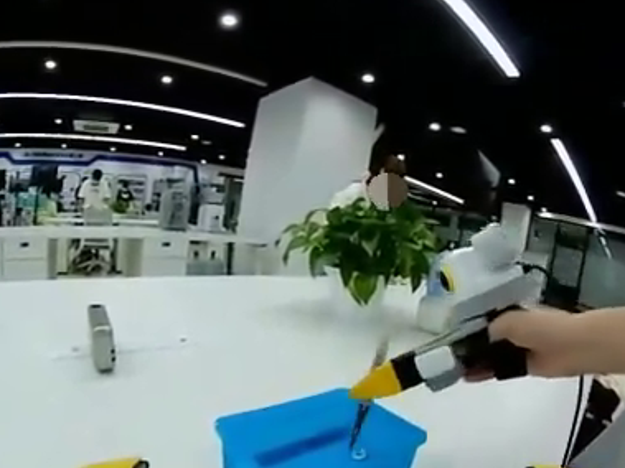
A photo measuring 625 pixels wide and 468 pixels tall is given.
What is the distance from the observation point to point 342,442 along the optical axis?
1.069 ft

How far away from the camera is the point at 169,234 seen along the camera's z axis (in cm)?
259.7

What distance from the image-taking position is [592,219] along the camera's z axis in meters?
3.938

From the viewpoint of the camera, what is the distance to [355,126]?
3.508 meters

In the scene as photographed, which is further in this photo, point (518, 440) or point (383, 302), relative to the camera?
point (383, 302)

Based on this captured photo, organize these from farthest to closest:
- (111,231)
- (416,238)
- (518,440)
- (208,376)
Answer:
1. (111,231)
2. (416,238)
3. (208,376)
4. (518,440)

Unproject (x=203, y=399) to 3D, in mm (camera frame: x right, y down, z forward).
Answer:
(-141, 201, 386)

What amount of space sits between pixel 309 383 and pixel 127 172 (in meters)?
6.020

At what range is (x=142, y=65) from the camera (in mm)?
3444

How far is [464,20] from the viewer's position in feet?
5.392

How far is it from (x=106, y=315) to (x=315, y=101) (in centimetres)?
315.0

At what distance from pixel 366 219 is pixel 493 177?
1.576 meters

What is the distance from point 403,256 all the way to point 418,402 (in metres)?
0.394

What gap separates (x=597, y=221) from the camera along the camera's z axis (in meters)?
3.945

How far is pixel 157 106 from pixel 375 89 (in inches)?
115.26

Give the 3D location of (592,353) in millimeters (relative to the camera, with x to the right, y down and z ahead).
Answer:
(217, 82, 193)

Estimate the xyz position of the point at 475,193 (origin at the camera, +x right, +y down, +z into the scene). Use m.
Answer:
(1.044, -0.295, 2.081)

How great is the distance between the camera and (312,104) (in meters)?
3.223

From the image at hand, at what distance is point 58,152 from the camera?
189.97 inches

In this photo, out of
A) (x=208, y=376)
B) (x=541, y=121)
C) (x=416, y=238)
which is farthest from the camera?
(x=541, y=121)

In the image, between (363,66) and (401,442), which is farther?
(363,66)

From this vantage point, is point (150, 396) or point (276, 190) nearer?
point (150, 396)

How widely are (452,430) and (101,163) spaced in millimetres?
6404
